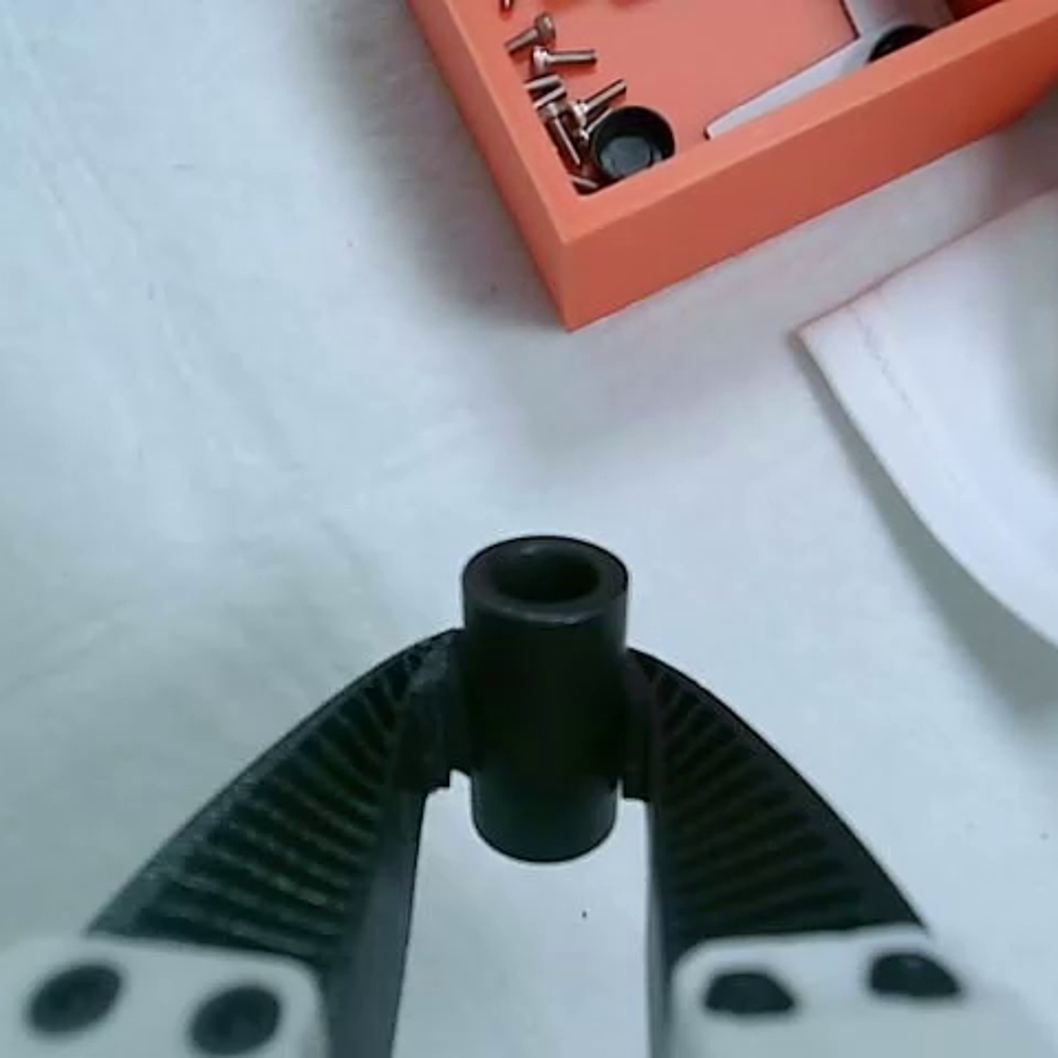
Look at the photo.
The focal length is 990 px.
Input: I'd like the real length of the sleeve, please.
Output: Approximately 4 centimetres
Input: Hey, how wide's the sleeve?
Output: Approximately 2 centimetres
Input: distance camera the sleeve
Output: Approximately 12 centimetres
